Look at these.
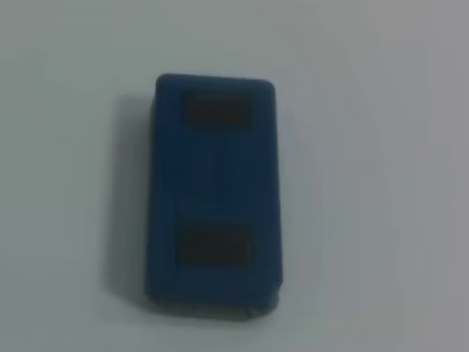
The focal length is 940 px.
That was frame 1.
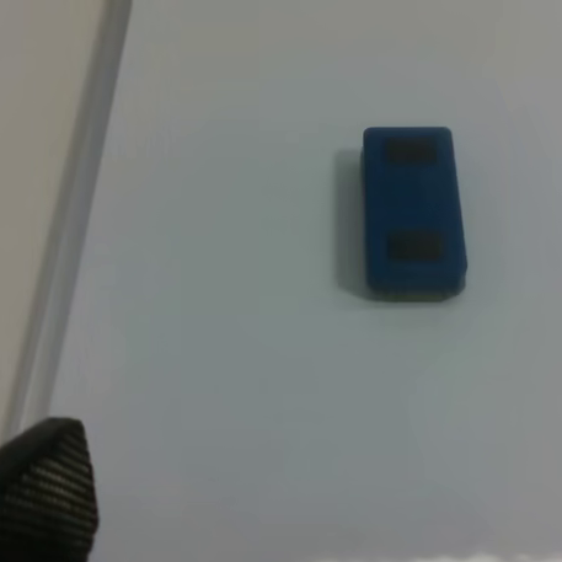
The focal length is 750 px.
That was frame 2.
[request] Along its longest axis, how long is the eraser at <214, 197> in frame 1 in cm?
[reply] 10.4
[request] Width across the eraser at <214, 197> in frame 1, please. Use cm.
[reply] 5.2
